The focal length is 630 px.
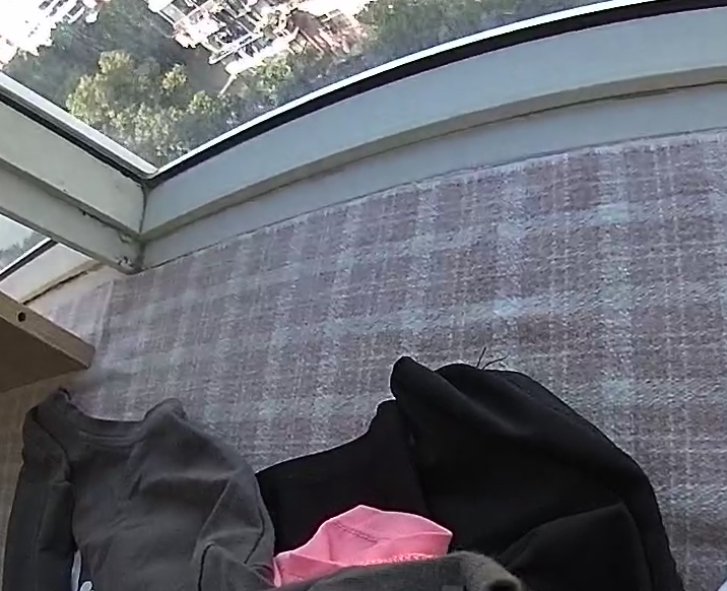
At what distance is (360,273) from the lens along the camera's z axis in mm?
322

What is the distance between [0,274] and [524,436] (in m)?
0.658

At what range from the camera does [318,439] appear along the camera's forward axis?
0.294 metres

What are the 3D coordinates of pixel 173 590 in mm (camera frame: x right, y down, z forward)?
(-96, 133, 266)

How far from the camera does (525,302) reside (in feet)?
0.842

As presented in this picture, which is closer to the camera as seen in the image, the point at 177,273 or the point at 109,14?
the point at 109,14

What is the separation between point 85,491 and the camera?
0.391 meters

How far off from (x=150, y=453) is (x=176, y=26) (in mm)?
246

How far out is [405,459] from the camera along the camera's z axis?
8.85 inches

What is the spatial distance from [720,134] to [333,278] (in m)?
0.203

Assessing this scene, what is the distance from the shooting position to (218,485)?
0.280 metres

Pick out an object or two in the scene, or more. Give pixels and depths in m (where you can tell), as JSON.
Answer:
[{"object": "checked cover", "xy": [684, 253], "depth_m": 0.223}, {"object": "pink garment", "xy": [370, 542], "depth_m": 0.215}, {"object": "grey T-shirt", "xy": [146, 497], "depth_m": 0.340}, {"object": "window sill", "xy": [684, 70]}, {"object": "black garment", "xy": [532, 456], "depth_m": 0.192}]

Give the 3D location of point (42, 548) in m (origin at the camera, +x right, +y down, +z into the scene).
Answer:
(-0.236, 0.160, 0.376)

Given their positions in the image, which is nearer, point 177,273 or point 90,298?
point 177,273

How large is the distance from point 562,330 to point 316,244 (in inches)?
6.28

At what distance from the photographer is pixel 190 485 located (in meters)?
0.302

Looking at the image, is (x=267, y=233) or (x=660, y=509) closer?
(x=660, y=509)

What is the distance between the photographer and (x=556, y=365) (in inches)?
9.28
